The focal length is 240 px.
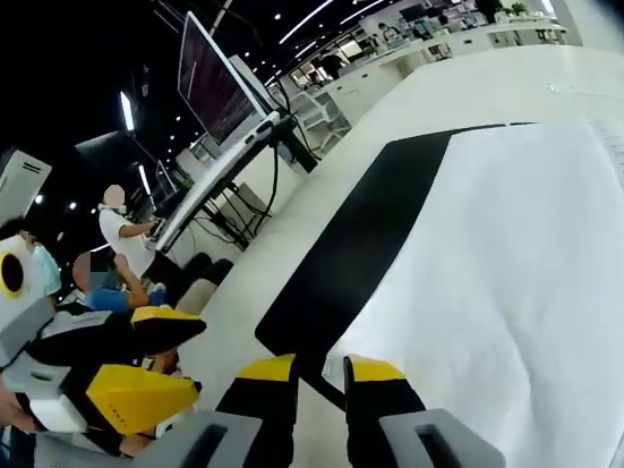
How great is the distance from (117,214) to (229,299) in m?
2.040

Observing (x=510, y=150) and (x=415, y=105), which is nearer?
(x=510, y=150)

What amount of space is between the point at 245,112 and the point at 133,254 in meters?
2.022

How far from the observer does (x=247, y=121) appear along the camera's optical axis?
362mm

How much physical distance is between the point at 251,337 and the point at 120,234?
2038 millimetres

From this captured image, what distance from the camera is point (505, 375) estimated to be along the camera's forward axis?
0.221 ft

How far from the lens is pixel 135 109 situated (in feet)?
10.187

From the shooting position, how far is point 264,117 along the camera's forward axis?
12.65 inches

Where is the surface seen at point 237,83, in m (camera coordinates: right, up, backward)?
(-0.110, 0.225, -0.291)

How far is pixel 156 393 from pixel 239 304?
0.228 m

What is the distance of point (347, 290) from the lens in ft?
0.611

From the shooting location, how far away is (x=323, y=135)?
10.149 feet

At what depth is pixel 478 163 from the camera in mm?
181

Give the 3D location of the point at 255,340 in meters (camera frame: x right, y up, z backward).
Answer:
(-0.056, -0.104, -0.214)

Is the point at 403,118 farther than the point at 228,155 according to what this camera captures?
Yes

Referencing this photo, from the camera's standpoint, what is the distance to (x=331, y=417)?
11.5 centimetres

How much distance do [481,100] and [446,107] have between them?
0.219ft

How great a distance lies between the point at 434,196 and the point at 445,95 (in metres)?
0.327

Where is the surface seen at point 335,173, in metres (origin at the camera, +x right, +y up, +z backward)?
(0.038, 0.098, -0.379)

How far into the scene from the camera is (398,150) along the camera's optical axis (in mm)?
305

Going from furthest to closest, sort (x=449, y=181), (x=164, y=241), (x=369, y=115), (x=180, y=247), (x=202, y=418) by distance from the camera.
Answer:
(x=180, y=247), (x=369, y=115), (x=164, y=241), (x=449, y=181), (x=202, y=418)

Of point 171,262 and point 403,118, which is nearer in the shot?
point 403,118

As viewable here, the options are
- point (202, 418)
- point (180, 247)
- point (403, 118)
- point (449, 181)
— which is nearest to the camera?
point (202, 418)
